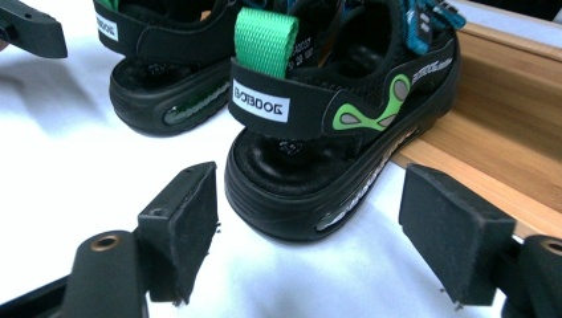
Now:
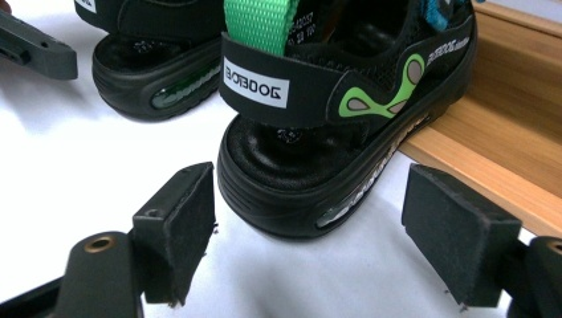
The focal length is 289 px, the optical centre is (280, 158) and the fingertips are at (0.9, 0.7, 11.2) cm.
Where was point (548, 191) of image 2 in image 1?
[529, 197]
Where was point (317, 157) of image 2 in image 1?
[315, 166]
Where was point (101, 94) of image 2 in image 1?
[117, 112]
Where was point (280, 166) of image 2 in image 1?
[282, 175]
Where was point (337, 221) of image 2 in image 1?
[334, 225]
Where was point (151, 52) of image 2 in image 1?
[163, 73]
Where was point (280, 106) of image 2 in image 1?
[282, 121]
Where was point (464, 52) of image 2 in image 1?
[448, 71]
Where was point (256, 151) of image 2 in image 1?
[260, 162]
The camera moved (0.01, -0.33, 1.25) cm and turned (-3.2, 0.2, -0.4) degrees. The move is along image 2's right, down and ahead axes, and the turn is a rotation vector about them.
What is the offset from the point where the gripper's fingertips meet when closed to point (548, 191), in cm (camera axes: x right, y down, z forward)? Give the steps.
Same point in image 1: (529, 197)
Lens distortion: small
With the camera's turn undone = (529, 197) rotated by (3.2, -0.2, 0.4) degrees = (526, 182)
Disparity in x = 526 − 548 = -22 px
Pixels from centre = 526 − 280 = 246 px
Depth = (focal length × move right − pixels from centre × move ahead) ÷ disparity = (289 × 0.01 − 246 × 1.25) ÷ (-22) = (2.89 − 307.5) ÷ (-22) = -304.61 ÷ (-22) = 13.8 cm
Right of the camera = (x − centre x) × depth ÷ focal length = (548 − 280) × 13.8 ÷ 289 = 12.8 cm
Down from the camera = (y − centre y) × depth ÷ focal length = (191 − 158) × 13.8 ÷ 289 = 1.6 cm
Offset = (right, down, depth) − fingertips = (12.8, 1.6, 13.8) − (0.9, 0.7, 11.2) = (11.9, 0.9, 2.6) cm
Between the fingers? no
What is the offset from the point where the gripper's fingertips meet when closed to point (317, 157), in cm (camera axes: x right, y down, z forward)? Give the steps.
Same point in image 1: (315, 166)
Lens distortion: small
With the camera's turn undone = (315, 166) rotated by (3.2, -0.2, 0.4) degrees = (314, 150)
Disparity in y = 150 − 157 = -7 px, too small to triangulate
Depth by eye ≈ 12.1 cm
Right of the camera = (x − centre x) × depth ÷ focal length = (317 − 280) × 12.1 ÷ 289 = 1.5 cm
Down from the camera = (y − centre y) × depth ÷ focal length = (157 − 158) × 12.1 ÷ 289 = 0.0 cm
Offset = (right, down, depth) − fingertips = (1.5, 0.0, 12.1) − (0.9, 0.7, 11.2) = (0.6, -0.7, 0.9) cm
Between the fingers? maybe
